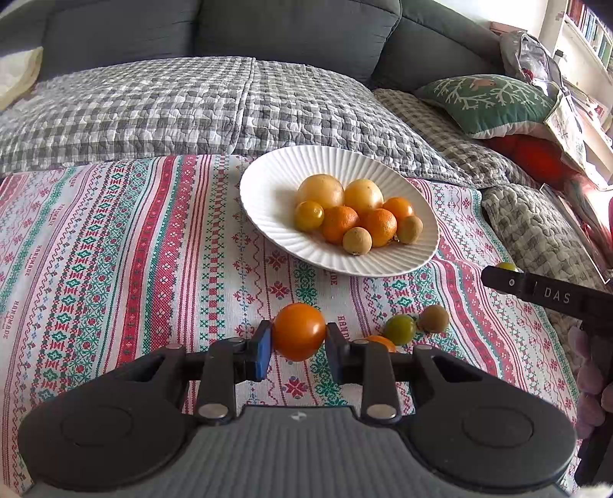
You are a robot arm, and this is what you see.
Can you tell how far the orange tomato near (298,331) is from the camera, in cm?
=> 14.2
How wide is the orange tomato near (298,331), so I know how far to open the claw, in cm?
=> 2.8
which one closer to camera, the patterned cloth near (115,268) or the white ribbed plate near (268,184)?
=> patterned cloth
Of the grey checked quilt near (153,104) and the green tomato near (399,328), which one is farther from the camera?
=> grey checked quilt
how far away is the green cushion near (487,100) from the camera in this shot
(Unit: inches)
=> 17.2
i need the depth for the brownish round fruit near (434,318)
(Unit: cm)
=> 23.1
